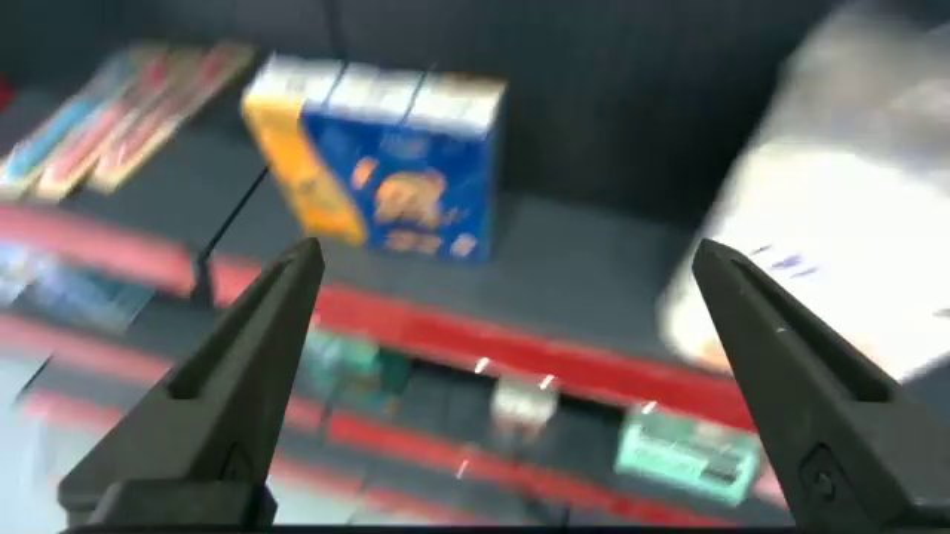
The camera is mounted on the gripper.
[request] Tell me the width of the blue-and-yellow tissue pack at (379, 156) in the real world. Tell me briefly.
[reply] Edge to edge, the blue-and-yellow tissue pack at (379, 156) spans 16.6 cm.
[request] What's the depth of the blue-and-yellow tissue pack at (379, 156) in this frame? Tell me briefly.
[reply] The z-distance from the camera to the blue-and-yellow tissue pack at (379, 156) is 32.0 cm.
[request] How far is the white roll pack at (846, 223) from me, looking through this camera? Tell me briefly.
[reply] The white roll pack at (846, 223) sits 22.1 cm from the camera.
